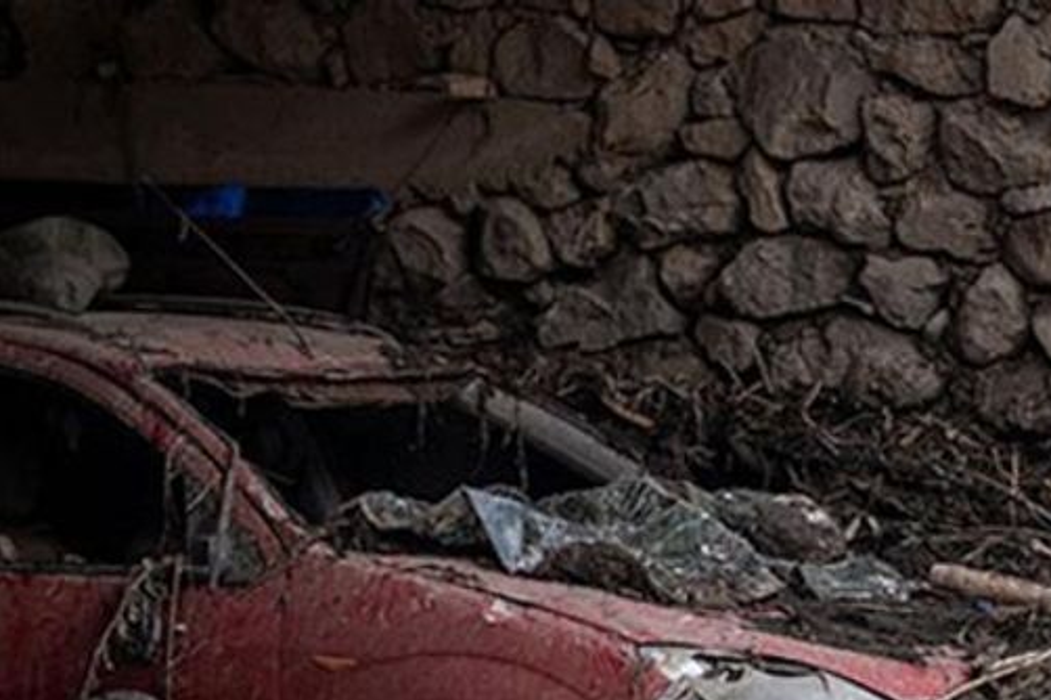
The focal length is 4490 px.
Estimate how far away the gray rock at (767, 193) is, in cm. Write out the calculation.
Opposite edges: (754, 152), (770, 234)
Physical size ≈ 25.7 cm
Size in the image = √((770 − 754)² + (234 − 152)²) = 84 px
Depth = focal length × physical size / size in the image = 4490 × 25.7 / 84 = 1373.7 cm
